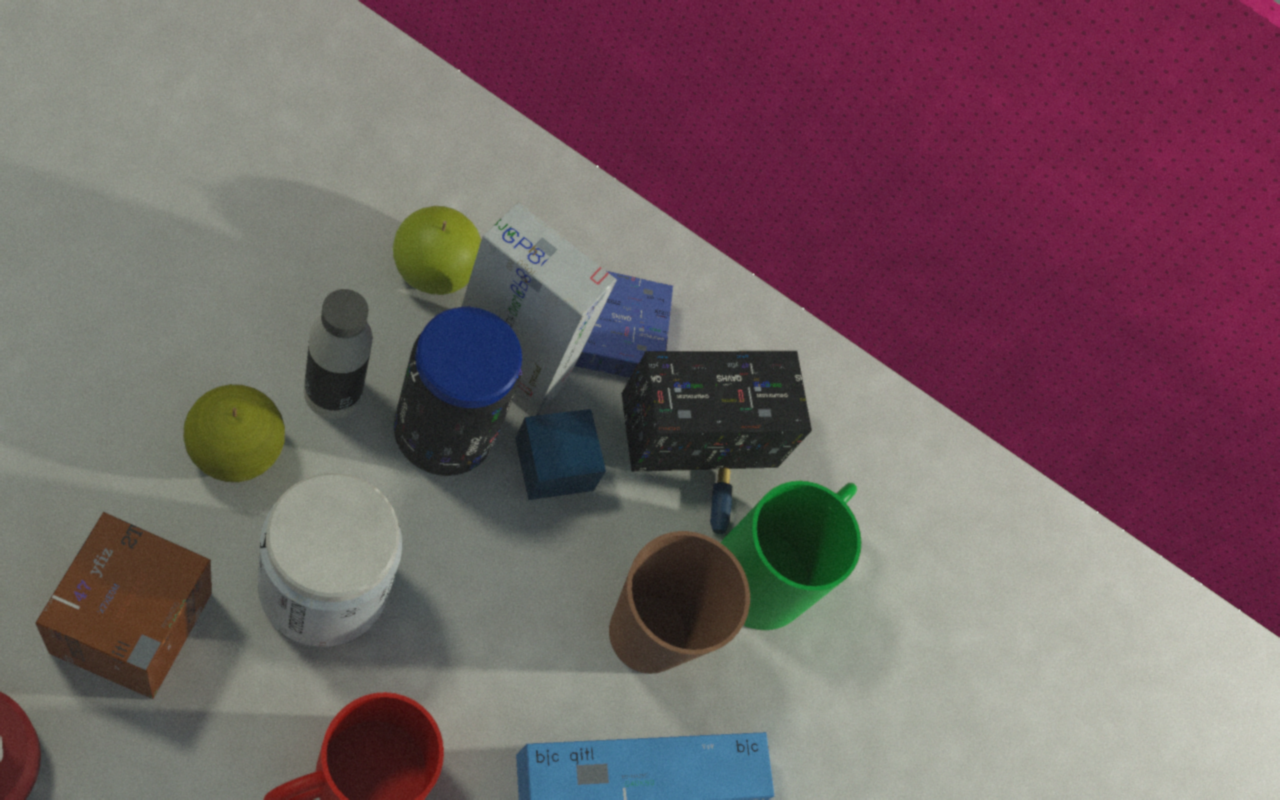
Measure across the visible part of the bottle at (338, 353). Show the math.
Actual size: about 4.0 cm
Edges: (308, 349), (369, 358)
Size in the image = sqrt((369 - 308)^2 + (358 - 349)^2) = 62 px
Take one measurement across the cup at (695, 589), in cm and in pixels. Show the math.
Actual size: about 10.2 cm
Edges: (609, 625), (743, 570)
Size in the image = sqrt((743 - 609)^2 + (625 - 570)^2) = 145 px
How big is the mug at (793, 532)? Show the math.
Actual size: about 8.7 cm
Edges: (780, 484), (813, 604)
Size in the image = sqrt((813 - 780)^2 + (604 - 484)^2) = 124 px
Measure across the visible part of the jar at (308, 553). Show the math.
Actual size: about 8.6 cm
Edges: (260, 537), (392, 581)
Size in the image = sqrt((392 - 260)^2 + (581 - 537)^2) = 139 px
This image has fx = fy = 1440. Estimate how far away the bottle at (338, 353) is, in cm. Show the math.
Distance = focal length * actual size / size in the image = 1440 * 4.0 / 62 = 92.9 cm
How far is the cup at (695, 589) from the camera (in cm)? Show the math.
Distance = focal length * actual size / size in the image = 1440 * 10.2 / 145 = 101.3 cm
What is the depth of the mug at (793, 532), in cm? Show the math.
Distance = focal length * actual size / size in the image = 1440 * 8.7 / 124 = 101.0 cm
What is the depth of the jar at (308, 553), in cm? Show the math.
Distance = focal length * actual size / size in the image = 1440 * 8.6 / 139 = 89.1 cm
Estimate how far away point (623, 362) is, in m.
1.103
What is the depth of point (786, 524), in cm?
107.6
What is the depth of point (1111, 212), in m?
1.172
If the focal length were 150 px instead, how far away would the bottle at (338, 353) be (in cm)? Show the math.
Distance = focal length * actual size / size in the image = 150 * 4.0 / 62 = 9.7 cm
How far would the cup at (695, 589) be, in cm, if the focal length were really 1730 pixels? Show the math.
Distance = focal length * actual size / size in the image = 1730 * 10.2 / 145 = 121.7 cm
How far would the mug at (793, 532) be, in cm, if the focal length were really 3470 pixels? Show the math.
Distance = focal length * actual size / size in the image = 3470 * 8.7 / 124 = 243.5 cm
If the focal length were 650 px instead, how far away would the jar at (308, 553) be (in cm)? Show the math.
Distance = focal length * actual size / size in the image = 650 * 8.6 / 139 = 40.2 cm
